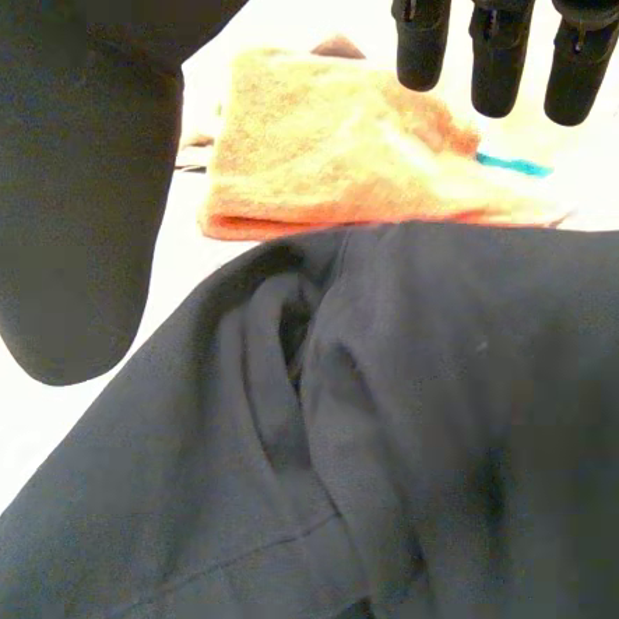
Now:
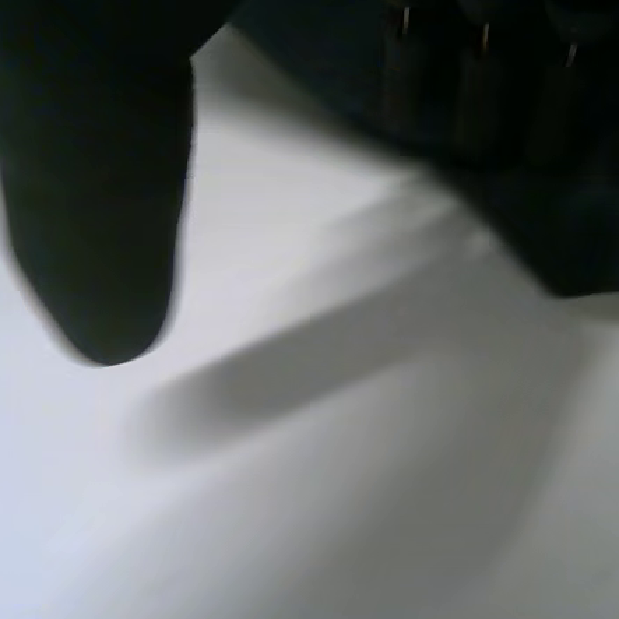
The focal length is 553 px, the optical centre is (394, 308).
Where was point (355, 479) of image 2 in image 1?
out of view
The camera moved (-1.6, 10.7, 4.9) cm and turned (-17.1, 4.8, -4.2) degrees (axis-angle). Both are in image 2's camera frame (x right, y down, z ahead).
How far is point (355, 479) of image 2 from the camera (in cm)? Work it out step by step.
In image 1: out of view, so can't triangulate
Depth ≈ 14.6 cm
